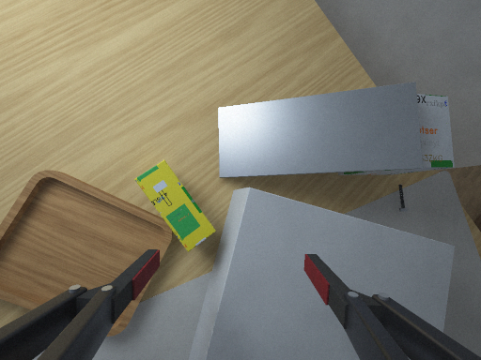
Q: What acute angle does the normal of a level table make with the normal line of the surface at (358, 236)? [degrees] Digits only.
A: 0
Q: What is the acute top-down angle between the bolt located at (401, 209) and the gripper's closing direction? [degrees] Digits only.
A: 83
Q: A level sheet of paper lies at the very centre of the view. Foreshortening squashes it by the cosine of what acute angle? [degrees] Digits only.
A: 13
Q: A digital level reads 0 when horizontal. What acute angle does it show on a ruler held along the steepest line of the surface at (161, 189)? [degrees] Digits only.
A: 0
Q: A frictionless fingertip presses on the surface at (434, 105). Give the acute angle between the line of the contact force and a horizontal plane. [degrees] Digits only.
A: 90
